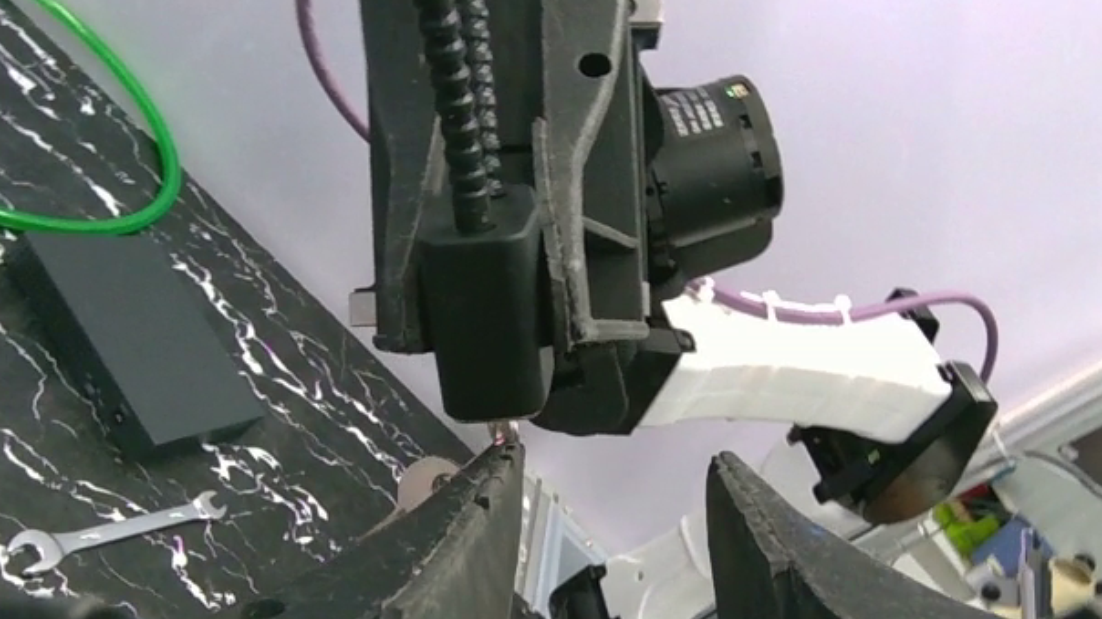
The black box has a depth from the camera of 516 mm.
The longest measurement of the black box is around 166 mm.
The small silver wrench appears at a camera distance of 415 mm.
